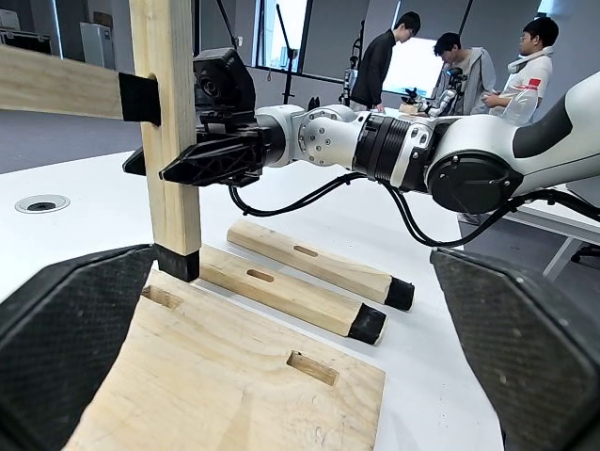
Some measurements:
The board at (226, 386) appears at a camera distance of 176 mm.
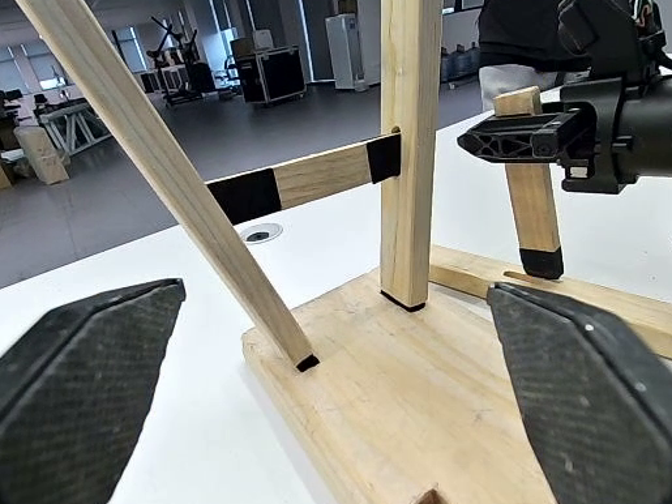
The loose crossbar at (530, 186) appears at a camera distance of 270 mm.
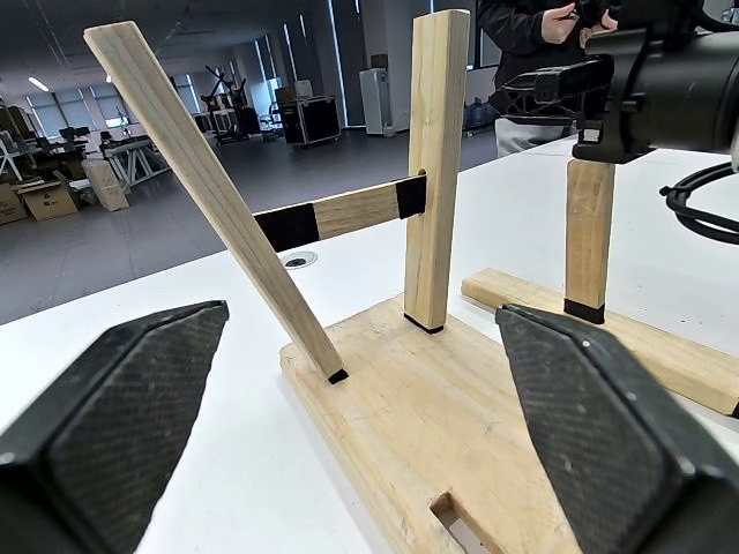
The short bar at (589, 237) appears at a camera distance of 238 mm.
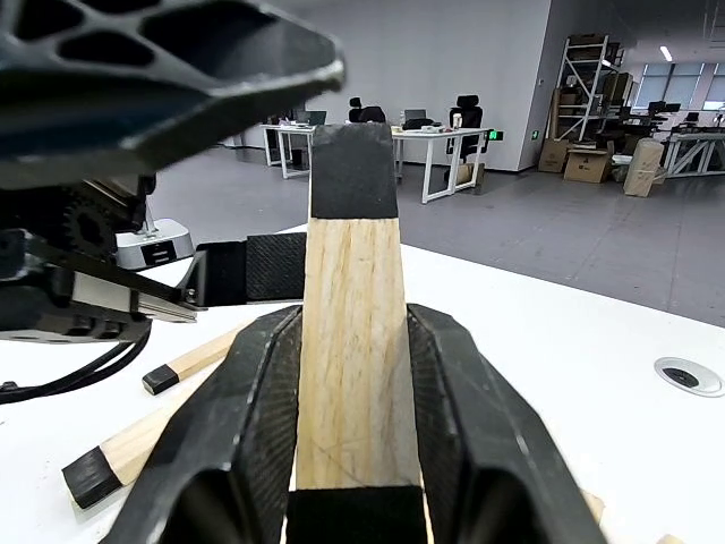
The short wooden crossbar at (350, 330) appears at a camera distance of 91 mm.
